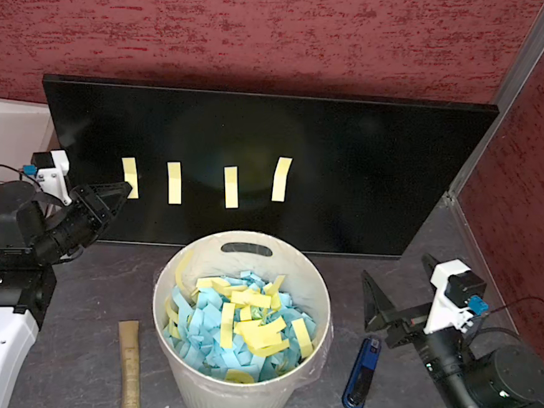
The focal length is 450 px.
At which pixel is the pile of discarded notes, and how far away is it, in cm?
(241, 327), 70.2 cm
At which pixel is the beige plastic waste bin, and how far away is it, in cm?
(224, 406), 68.7 cm
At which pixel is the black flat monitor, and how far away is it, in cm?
(330, 170), 123.6 cm
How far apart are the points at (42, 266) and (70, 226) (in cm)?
7.5
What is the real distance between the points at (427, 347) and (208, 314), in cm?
34.0
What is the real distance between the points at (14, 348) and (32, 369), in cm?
47.4
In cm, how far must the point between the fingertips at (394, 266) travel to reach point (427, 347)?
12.0
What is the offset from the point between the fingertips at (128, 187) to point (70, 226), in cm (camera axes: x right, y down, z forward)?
-6.0, 6.1, -9.7
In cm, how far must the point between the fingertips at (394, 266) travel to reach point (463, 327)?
13.1
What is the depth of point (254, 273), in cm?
81.1
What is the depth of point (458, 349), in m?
0.537
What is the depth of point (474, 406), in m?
0.485
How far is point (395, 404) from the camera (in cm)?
86.7
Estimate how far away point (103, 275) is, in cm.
104.8
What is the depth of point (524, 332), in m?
1.005
